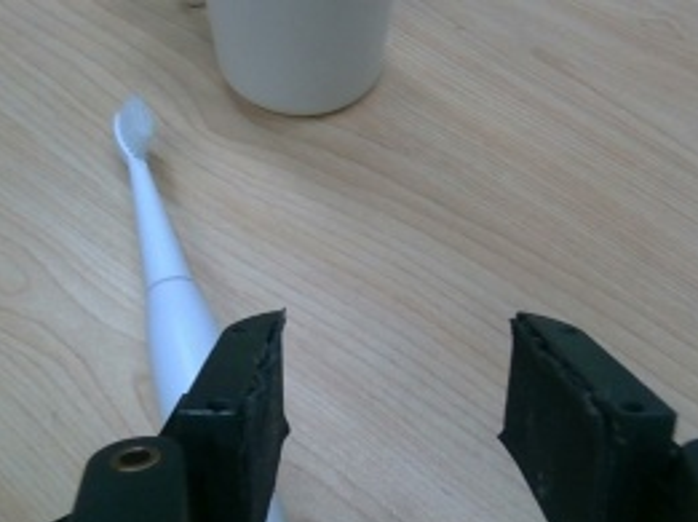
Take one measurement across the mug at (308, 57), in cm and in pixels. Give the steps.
Actual size: about 6.4 cm
Opposite edges: (217, 57), (381, 57)
Size in the image = 381 - 217 = 164 px
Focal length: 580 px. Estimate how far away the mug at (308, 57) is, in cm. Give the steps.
Depth = focal length * actual size / size in the image = 580 * 6.4 / 164 = 22.6 cm
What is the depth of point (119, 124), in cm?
21.3
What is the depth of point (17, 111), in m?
0.234
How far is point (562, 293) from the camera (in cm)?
20.6
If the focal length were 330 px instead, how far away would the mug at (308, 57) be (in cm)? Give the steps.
Depth = focal length * actual size / size in the image = 330 * 6.4 / 164 = 12.9 cm
